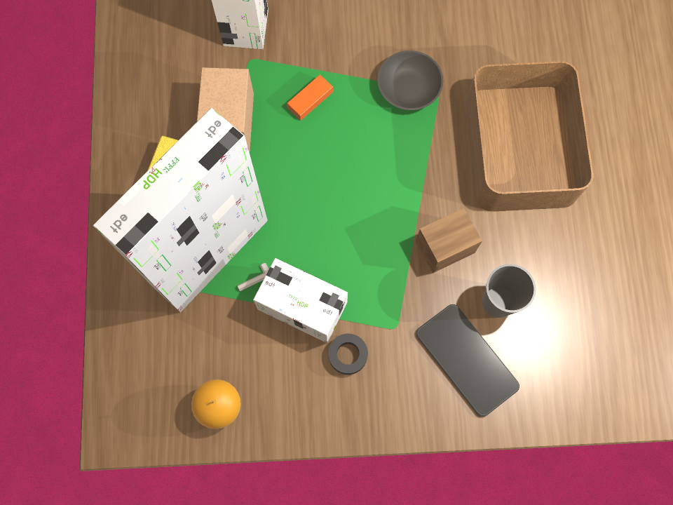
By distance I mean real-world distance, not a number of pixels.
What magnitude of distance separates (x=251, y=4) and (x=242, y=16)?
0.126 ft

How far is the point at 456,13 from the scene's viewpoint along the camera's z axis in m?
1.312

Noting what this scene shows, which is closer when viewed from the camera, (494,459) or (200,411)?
(200,411)

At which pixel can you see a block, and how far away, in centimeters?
(310, 97), 125.1 centimeters

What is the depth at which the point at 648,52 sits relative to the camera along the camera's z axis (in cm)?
129.4

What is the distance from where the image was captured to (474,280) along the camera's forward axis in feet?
3.918

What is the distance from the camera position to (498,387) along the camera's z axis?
3.754 ft

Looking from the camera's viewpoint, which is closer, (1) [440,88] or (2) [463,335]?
(2) [463,335]

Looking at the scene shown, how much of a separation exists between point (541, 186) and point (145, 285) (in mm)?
614

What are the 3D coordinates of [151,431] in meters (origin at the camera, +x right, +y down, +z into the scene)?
(-0.261, 0.252, 1.136)

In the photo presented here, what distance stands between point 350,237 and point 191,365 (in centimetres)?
30.0

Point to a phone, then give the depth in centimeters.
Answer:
[467, 360], 115.5 centimeters

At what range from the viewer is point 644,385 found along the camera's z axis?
1.153 meters

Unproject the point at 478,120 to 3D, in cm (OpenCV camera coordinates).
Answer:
(20.7, -19.3, 117.8)

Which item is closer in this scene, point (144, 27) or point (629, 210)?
point (629, 210)

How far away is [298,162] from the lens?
124.3 centimetres

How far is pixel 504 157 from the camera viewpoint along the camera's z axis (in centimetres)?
124.3

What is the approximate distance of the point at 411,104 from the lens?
126.1 centimetres

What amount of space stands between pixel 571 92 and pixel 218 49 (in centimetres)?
55.7
